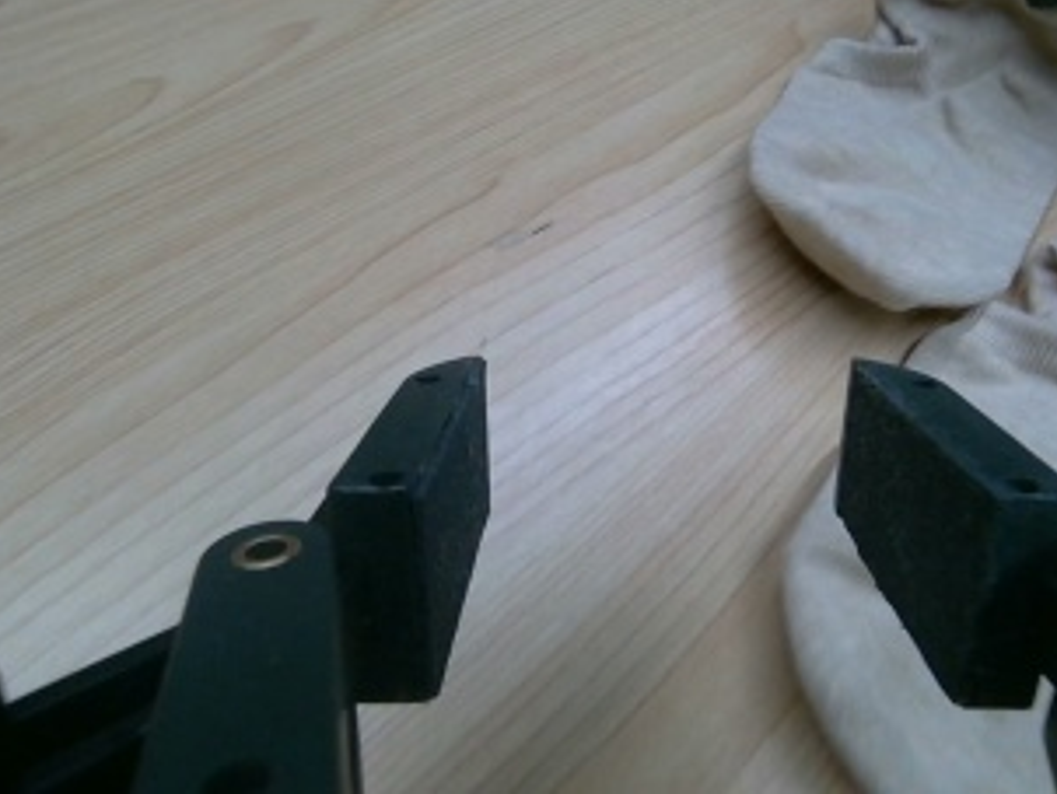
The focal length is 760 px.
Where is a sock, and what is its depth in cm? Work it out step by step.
Position in the image: (915, 138)
Endpoints: (817, 56), (1050, 191)
Size in the image = sqrt((1050 - 817)^2 + (191 - 56)^2) = 269 px
Actual size: about 8.3 cm
Depth = focal length * actual size / size in the image = 760 * 8.3 / 269 = 23.4 cm
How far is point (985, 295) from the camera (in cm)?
19.2
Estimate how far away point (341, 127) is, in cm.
21.4
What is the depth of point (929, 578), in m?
0.080
